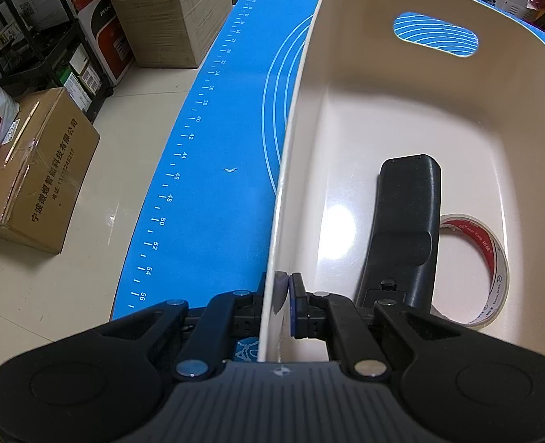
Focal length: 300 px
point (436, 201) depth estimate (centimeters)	18.1
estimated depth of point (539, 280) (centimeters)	16.0
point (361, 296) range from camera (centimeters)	17.8
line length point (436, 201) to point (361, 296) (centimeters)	8.0
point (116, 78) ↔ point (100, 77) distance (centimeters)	7.9
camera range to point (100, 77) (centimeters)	80.4
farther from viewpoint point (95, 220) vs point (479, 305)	point (95, 220)
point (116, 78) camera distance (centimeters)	87.4
